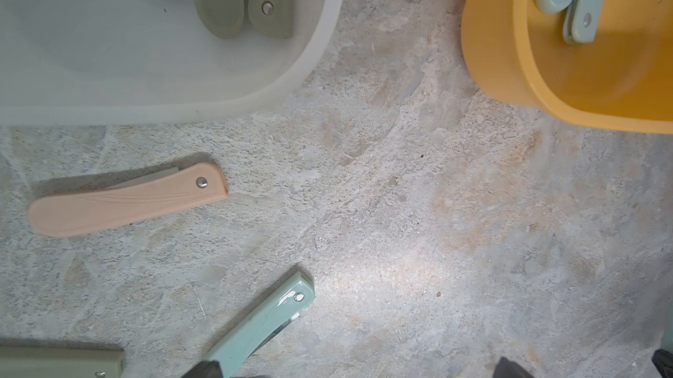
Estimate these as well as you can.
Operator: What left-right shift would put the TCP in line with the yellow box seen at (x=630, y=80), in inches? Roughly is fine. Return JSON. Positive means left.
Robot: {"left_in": -7}
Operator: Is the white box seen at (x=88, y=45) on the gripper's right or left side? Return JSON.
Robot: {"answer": "left"}
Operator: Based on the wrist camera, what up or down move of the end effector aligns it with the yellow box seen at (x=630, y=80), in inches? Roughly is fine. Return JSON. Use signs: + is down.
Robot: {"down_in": -3}
